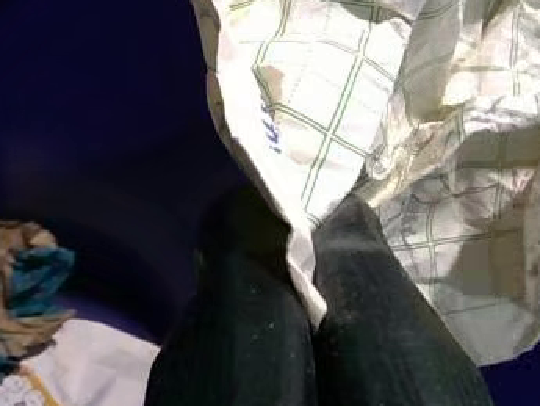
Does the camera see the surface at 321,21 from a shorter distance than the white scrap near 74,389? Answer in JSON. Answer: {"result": true}
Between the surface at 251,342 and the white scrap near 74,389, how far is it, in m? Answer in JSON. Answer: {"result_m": 0.408}
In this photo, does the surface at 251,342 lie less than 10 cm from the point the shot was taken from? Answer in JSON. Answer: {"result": true}
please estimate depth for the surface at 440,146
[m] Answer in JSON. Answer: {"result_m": 0.117}
